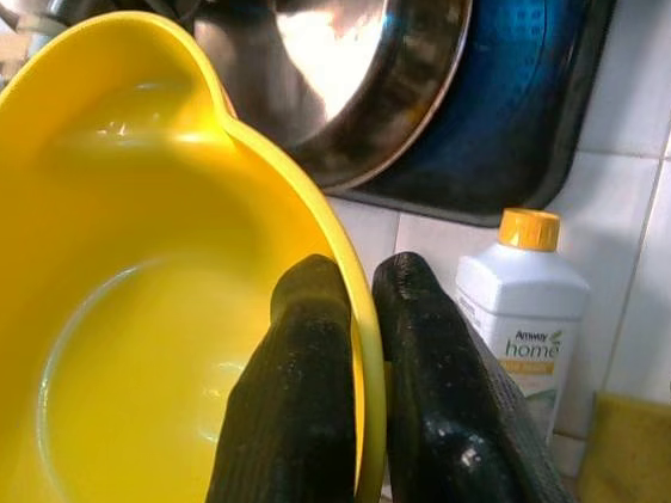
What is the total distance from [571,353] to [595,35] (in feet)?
0.723

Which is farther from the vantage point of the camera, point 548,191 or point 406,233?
point 406,233

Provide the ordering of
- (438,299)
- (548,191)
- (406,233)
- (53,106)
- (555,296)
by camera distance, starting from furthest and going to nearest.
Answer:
(406,233), (548,191), (555,296), (53,106), (438,299)

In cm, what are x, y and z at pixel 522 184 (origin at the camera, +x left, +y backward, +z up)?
(-13.9, -36.0, 5.0)

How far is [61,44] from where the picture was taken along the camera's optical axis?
0.104 meters

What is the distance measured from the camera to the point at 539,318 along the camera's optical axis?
32.4 centimetres

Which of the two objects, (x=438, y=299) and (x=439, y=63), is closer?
(x=438, y=299)

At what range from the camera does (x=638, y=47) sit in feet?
1.153

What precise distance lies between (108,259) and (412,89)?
0.260 meters

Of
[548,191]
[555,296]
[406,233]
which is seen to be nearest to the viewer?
[555,296]

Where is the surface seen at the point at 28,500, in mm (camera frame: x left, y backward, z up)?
(88, -135, -71)

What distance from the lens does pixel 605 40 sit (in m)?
0.358

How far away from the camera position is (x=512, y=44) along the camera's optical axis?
0.334 meters

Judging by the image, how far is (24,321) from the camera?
0.470 feet

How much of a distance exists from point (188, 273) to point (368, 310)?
85 mm

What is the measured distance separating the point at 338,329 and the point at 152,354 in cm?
9.5

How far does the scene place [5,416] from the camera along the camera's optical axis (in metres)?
0.140

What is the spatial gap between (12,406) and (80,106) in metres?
0.091

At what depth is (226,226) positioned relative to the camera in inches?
5.22

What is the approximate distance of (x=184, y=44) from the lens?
96 mm

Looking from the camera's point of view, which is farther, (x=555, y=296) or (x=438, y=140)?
(x=438, y=140)

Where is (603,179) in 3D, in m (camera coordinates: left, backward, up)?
(-0.208, -0.376, 0.056)

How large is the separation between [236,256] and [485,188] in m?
0.278
